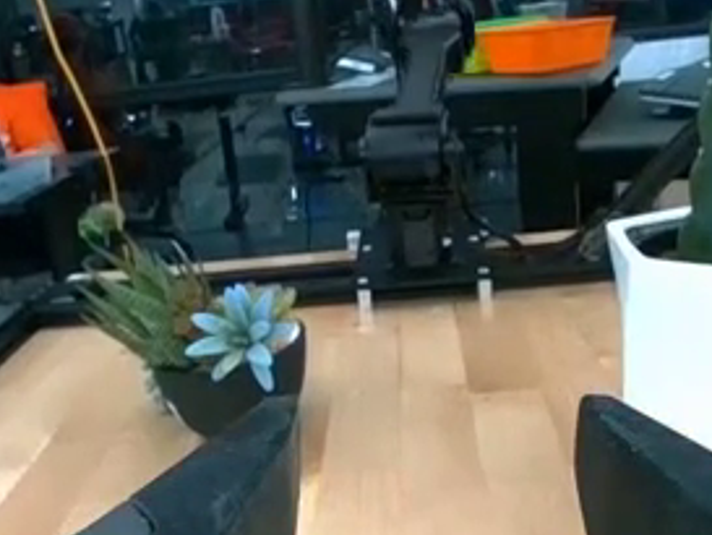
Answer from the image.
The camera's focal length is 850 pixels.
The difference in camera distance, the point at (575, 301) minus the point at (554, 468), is 0.25 meters.
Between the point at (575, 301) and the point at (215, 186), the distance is 3.00 meters.
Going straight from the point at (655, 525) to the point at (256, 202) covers 3.57 meters.
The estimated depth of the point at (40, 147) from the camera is 2.93 meters.
